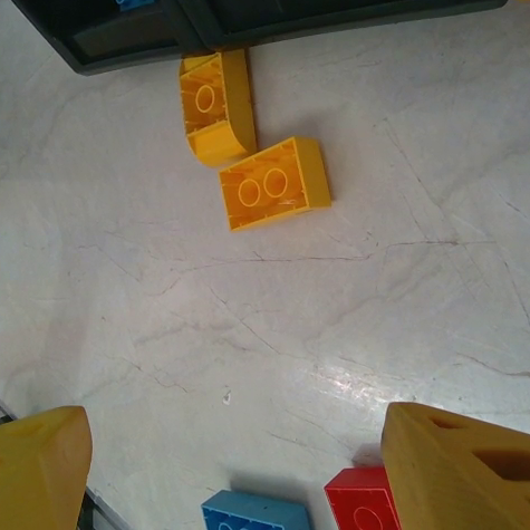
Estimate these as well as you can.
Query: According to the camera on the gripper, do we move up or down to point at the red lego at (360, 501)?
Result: down
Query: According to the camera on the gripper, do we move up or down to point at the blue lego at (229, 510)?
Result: down
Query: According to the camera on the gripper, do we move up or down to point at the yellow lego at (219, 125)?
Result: up
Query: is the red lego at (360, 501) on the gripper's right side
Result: yep
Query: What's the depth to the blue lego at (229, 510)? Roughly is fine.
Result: 10 in
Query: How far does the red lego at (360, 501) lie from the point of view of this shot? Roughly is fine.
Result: 7 in
